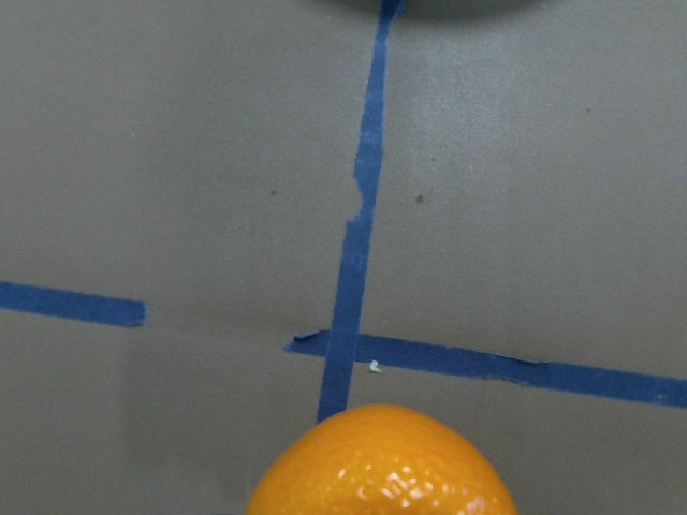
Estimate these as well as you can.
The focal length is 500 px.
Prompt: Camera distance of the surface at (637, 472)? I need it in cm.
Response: 16.7

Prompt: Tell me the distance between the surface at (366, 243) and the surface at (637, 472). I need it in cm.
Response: 12.0

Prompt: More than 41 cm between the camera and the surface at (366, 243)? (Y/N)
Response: N

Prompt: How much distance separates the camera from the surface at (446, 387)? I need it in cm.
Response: 17.2

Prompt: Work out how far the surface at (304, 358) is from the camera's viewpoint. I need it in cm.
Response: 17.4

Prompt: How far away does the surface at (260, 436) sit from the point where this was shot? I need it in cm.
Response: 17.0

